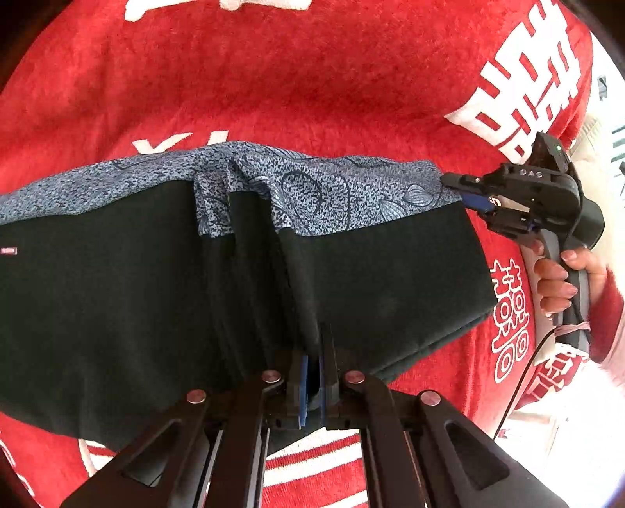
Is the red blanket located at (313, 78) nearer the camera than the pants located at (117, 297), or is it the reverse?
pants
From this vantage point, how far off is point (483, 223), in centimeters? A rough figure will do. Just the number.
29
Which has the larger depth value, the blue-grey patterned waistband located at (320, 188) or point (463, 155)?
point (463, 155)
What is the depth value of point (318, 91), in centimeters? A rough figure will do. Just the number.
18
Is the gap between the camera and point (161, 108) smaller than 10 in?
yes
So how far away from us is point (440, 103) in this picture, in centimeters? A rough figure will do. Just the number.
20
